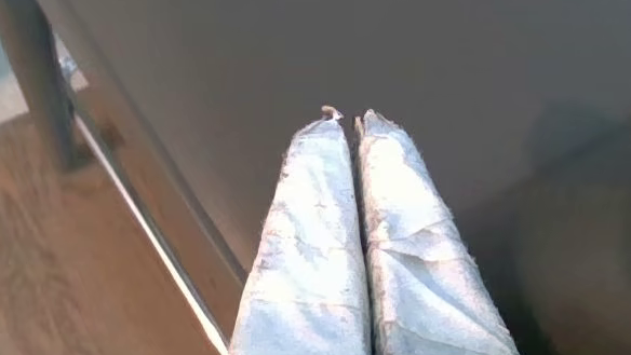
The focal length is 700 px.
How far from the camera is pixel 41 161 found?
821mm

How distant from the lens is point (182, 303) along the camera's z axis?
2.609ft

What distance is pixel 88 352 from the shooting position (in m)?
0.759

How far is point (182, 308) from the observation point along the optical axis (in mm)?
794

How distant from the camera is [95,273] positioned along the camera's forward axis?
2.581 ft
